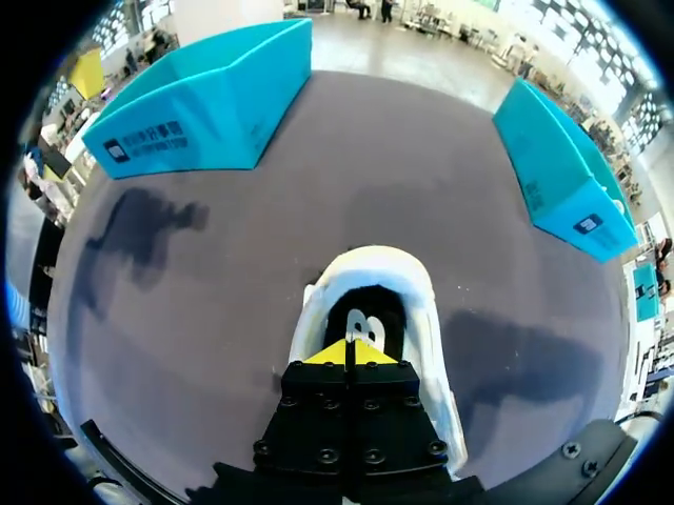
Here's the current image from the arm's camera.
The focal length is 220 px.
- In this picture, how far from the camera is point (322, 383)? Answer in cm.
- 7.2cm
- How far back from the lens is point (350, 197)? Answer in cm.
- 23.7cm
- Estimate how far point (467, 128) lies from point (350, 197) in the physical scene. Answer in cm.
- 29.2cm
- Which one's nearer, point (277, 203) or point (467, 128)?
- point (277, 203)
